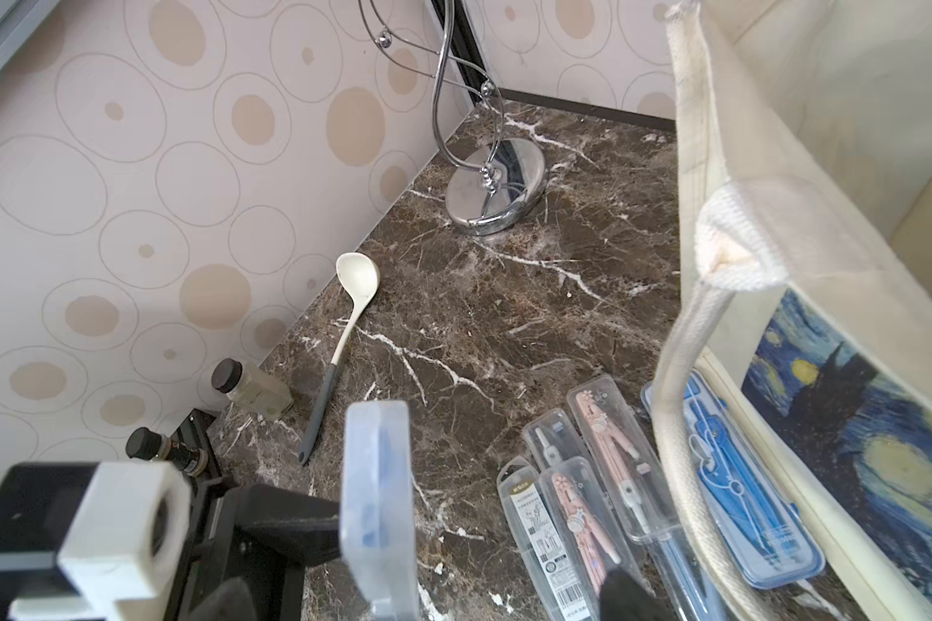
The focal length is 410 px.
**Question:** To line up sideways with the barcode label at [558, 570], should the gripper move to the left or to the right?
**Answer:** right

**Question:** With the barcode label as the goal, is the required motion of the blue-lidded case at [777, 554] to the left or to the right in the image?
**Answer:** left

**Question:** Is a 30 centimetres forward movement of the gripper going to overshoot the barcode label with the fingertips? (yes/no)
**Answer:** yes

